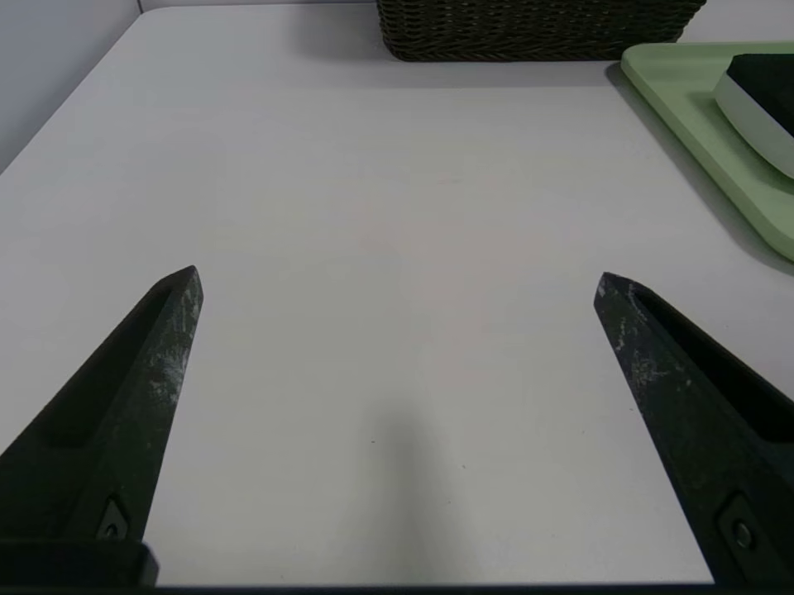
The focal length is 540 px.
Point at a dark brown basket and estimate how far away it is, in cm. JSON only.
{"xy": [437, 30], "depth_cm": 40.9}
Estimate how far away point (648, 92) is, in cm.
36.9
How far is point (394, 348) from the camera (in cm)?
22.2
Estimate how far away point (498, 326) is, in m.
0.229
